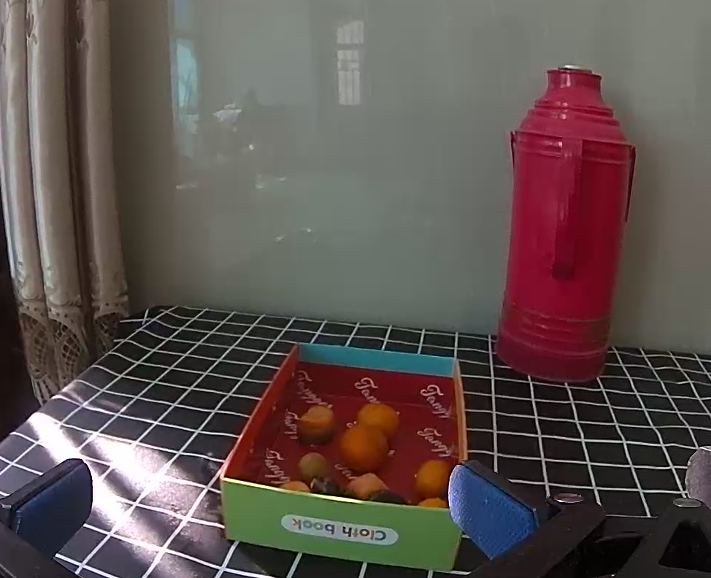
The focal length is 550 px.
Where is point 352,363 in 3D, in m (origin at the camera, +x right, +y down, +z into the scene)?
(-0.003, 0.075, 0.549)

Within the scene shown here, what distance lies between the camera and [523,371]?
2.083 feet

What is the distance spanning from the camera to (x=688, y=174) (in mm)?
652

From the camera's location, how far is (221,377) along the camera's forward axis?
59.4 centimetres

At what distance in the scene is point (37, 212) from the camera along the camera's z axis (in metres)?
0.66

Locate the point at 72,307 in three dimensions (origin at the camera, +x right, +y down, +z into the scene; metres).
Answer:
(-0.406, 0.022, 0.713)

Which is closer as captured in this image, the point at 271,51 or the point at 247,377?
the point at 247,377

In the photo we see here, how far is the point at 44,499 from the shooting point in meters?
0.10

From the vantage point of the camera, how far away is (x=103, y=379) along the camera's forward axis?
22.22 inches

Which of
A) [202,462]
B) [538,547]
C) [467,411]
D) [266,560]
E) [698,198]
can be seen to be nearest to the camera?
[538,547]

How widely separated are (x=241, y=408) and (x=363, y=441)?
0.513 ft

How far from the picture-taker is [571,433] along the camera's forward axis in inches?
19.93

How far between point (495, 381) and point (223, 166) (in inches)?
18.89

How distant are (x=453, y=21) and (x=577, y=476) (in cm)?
56.6

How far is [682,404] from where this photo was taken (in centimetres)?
55.7

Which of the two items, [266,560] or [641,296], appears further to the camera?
[641,296]

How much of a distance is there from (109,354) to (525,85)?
0.64 metres

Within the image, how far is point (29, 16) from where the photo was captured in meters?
0.59

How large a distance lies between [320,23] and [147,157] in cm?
33.4

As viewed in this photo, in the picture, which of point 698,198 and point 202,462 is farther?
point 698,198

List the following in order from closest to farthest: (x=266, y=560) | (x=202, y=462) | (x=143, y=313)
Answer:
(x=266, y=560) < (x=202, y=462) < (x=143, y=313)

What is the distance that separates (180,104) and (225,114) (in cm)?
7.6

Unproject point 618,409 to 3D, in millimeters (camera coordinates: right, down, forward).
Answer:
(298, 125, 549)
